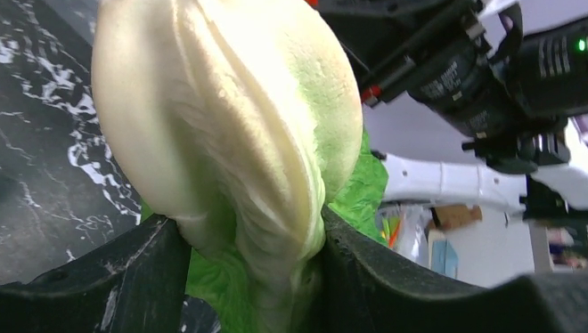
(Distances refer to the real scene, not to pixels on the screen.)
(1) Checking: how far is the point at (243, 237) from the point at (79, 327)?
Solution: ~0.056 m
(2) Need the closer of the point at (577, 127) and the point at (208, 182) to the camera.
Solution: the point at (208, 182)
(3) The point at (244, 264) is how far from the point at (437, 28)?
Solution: ~0.207 m
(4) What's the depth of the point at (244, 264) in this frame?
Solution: ~0.112 m
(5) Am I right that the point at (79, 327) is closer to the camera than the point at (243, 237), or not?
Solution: yep
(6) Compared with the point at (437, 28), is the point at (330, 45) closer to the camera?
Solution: yep
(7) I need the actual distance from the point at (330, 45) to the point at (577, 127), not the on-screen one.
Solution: ~0.405 m
